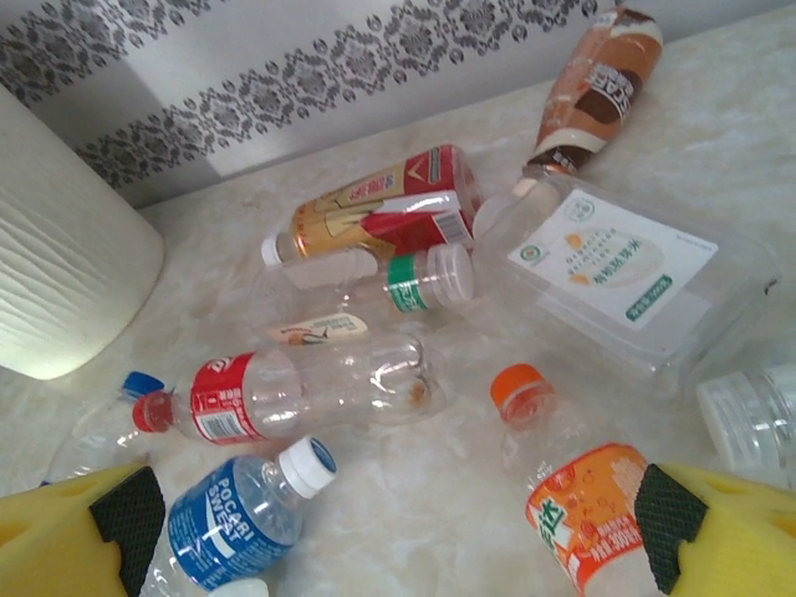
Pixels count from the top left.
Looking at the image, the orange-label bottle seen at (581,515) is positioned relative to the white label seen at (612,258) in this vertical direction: down.
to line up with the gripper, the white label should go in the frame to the left.
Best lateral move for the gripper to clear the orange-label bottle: left.
